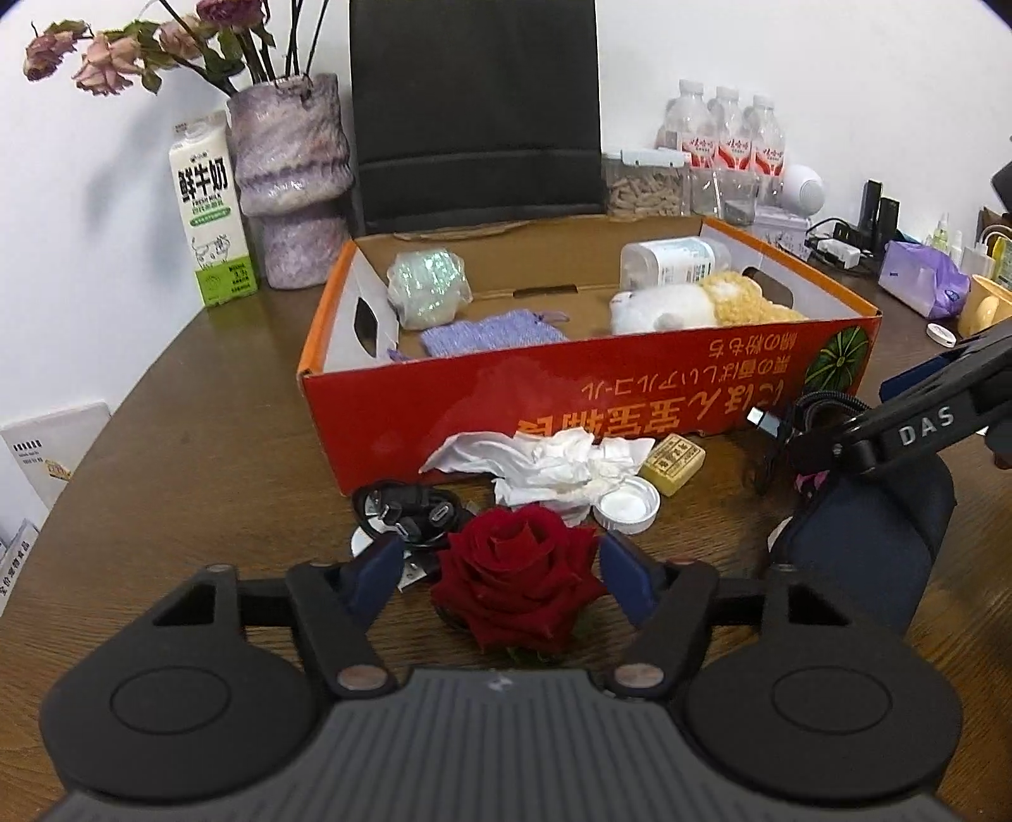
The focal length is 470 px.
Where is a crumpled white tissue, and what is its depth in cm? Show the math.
Pixel: (543, 468)
Edges: (430, 456), (619, 482)
Apparent span = sqrt((619 - 430)^2 + (482 - 456)^2) = 191 px
Real span ≈ 8.1 cm
Distance from the camera = focal length * real span / apparent span = 470 * 8.1 / 191 = 19.9 cm
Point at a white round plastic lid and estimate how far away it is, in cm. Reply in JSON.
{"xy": [625, 506], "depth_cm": 20.0}
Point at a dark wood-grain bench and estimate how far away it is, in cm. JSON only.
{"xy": [189, 404], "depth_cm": 31.1}
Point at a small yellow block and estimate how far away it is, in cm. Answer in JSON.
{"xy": [672, 465], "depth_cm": 21.7}
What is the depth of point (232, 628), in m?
0.07
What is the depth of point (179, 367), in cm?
36.6
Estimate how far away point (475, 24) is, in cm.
35.1
